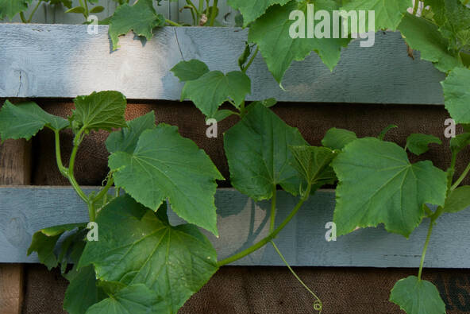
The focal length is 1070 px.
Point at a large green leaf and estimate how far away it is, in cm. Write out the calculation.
Location: (150, 252)
Opposite edges: (98, 230), (211, 276)
Span in pixels = √((211 − 98)² + (276 − 230)²) = 122 px
Actual span ≈ 13.8 cm
Distance from the camera = focal length × actual span ÷ span in pixels = 1070 × 13.8 ÷ 122 = 121.0 cm
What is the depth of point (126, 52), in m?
1.37
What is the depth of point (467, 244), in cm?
136.9
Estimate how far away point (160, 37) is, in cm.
136.8
